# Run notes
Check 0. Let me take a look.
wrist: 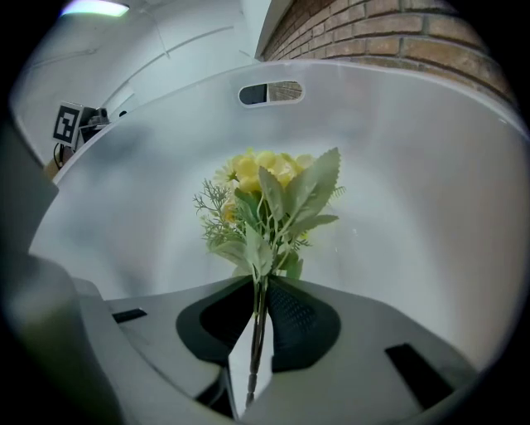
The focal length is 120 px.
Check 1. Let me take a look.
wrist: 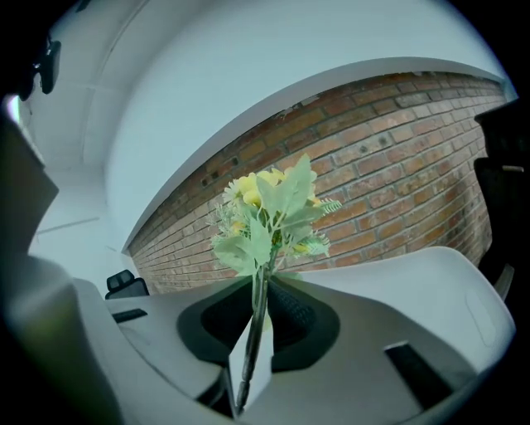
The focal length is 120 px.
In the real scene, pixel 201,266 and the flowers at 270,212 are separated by 751 mm, point to point.
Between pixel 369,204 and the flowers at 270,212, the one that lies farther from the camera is pixel 369,204.
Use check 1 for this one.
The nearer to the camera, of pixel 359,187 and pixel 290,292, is pixel 290,292.
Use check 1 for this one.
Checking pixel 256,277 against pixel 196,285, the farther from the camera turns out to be pixel 196,285.
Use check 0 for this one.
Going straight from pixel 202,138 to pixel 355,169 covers 517 mm.
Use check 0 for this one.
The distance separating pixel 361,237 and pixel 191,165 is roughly 558 mm.
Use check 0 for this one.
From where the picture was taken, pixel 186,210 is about 298 mm away.
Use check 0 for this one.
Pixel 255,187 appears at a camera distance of 117 mm.
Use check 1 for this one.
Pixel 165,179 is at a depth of 456 mm.
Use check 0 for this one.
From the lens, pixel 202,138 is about 397 mm away.
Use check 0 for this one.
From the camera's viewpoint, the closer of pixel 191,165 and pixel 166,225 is pixel 166,225.
